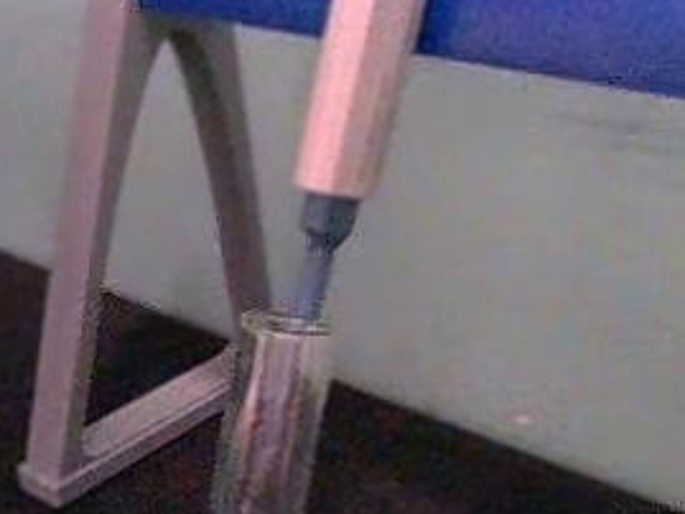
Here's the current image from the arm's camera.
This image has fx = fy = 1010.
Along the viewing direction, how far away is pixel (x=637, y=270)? 43.8 cm
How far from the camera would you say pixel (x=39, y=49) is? 60.5 cm
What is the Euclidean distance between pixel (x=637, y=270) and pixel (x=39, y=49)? 37.5 cm
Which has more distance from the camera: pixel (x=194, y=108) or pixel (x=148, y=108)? pixel (x=148, y=108)
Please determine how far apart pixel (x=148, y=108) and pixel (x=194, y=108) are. 13.1 cm
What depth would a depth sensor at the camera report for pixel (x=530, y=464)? 47.4 cm
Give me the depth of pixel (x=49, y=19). 59.4 cm
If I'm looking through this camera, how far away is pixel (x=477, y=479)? 46.0 cm
